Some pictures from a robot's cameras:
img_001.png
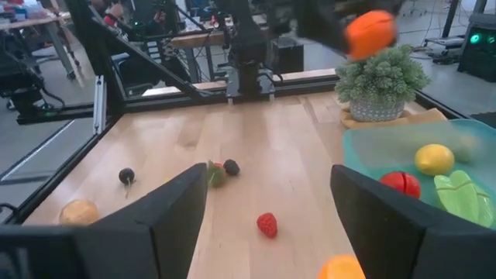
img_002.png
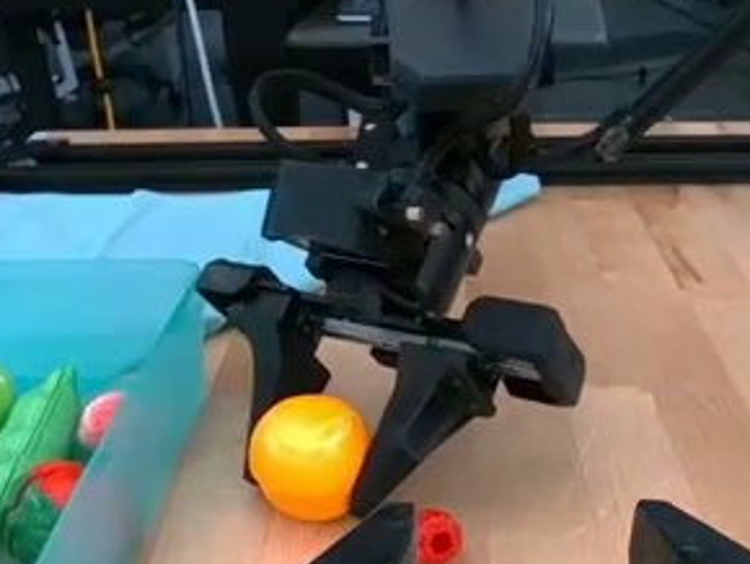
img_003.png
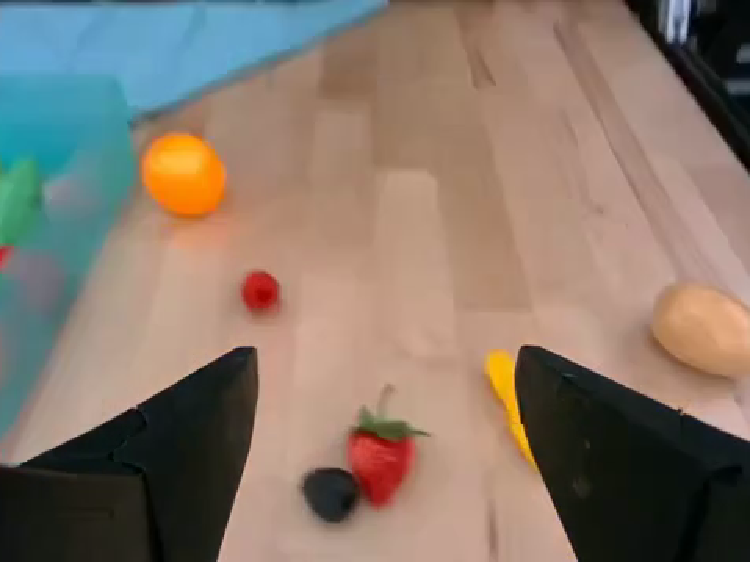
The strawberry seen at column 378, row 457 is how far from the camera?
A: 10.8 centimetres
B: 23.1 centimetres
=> B
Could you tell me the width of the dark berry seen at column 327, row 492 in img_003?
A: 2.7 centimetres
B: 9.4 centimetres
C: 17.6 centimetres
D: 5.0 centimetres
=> A
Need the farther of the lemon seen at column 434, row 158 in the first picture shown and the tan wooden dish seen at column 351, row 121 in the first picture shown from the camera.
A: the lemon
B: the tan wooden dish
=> B
